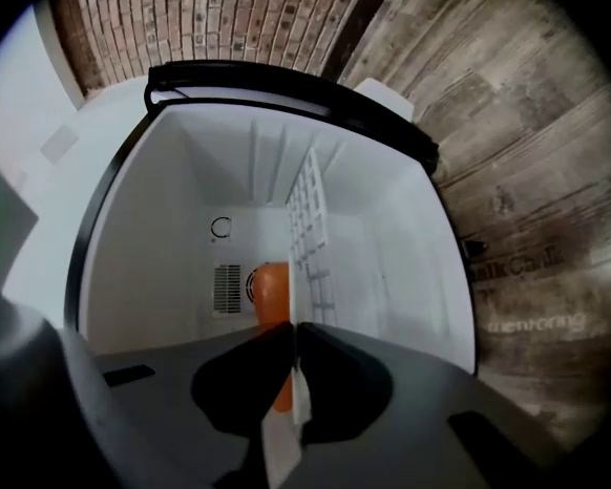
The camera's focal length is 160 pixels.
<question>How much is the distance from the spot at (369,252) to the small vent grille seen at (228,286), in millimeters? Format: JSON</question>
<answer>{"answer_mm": 308}</answer>
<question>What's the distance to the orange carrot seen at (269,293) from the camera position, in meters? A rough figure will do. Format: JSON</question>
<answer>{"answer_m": 0.14}</answer>
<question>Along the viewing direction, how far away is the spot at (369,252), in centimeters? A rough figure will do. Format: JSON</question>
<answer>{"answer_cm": 36}</answer>
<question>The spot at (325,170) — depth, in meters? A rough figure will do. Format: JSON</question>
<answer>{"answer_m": 0.25}</answer>
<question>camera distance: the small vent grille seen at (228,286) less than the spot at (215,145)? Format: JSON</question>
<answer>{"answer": false}</answer>
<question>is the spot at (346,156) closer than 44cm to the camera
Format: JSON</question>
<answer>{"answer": true}</answer>
